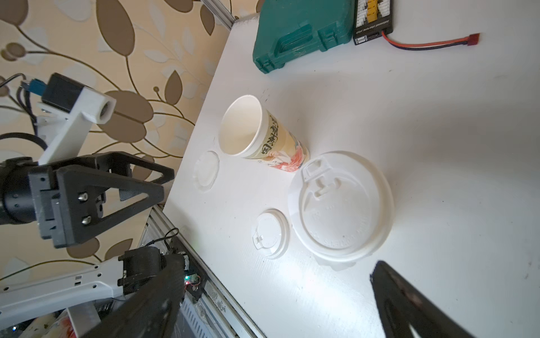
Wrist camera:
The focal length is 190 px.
Question: Tell me how far into the scene the spot at (94, 14) sits, measured from the camera. (in centimetres) Tell me briefly.
Answer: Somewhere near 50.9 centimetres.

Question: closest to cam between the spot at (395, 323) and the spot at (216, 65)? Answer in a sentence.
Answer: That would be the spot at (395, 323).

Question: Please tell me the depth of the spot at (153, 195) as seen from the camera. (in centimetres) Tell me briefly.
Answer: Roughly 22.1 centimetres.

Question: From the camera, how far is the spot at (82, 274)? (in centimetres) Tell me briefly.
Answer: About 39.9 centimetres from the camera.

Question: What depth does the camera see the spot at (278, 219) at? (in centimetres) Tell me briefly.
Answer: Around 38.5 centimetres.

Question: how far is it the spot at (278, 219) to the spot at (94, 14)
(in centimetres) Tell me briefly.
Answer: Looks like 70.3 centimetres.

Question: From the spot at (82, 274), how far is the spot at (395, 323)? (in centimetres) Tell me briefly.
Answer: 57.8 centimetres

